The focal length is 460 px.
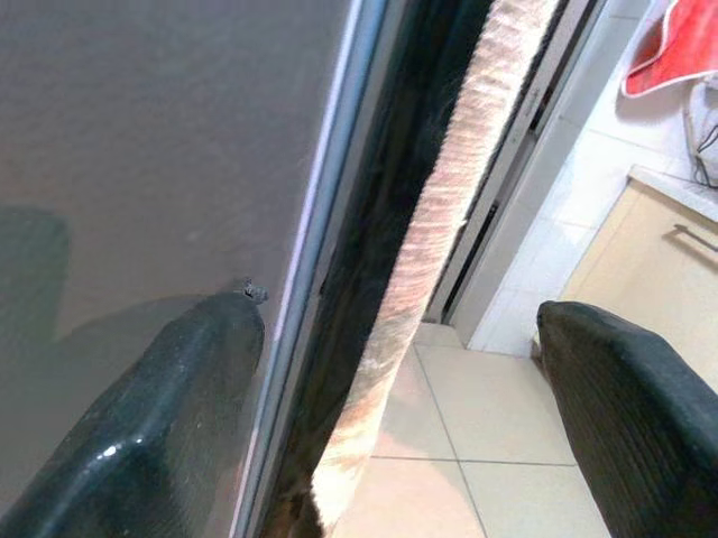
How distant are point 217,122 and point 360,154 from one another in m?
0.03

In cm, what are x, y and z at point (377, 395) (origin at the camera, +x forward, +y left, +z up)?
(13.9, -0.5, -3.8)

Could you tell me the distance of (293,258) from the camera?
0.351 feet

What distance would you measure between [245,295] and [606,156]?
1249 mm

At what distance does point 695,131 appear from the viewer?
1.10 metres

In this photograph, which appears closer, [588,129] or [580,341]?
[580,341]

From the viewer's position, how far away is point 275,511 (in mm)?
153

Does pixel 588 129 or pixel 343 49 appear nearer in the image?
pixel 343 49

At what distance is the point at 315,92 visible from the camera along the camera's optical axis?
87 mm

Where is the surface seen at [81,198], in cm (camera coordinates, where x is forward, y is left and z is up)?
(8.8, 5.4, 1.4)

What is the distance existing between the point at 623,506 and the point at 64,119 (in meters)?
0.11

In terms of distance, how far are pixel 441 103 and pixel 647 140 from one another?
1.27m

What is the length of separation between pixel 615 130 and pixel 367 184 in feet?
4.00

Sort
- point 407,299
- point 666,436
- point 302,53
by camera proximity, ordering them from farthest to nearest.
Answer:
point 407,299
point 302,53
point 666,436

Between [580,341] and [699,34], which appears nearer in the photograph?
[580,341]

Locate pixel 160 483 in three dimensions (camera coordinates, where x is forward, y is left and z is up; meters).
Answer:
(0.060, 0.026, -0.028)

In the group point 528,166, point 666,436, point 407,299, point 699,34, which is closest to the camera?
point 666,436

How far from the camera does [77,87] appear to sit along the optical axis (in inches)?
3.14

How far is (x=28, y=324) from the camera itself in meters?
0.10

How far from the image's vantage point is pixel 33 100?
8.2cm

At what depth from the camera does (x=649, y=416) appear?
64 mm

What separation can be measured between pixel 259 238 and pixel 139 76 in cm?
3.7

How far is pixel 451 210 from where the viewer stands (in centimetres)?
10.4
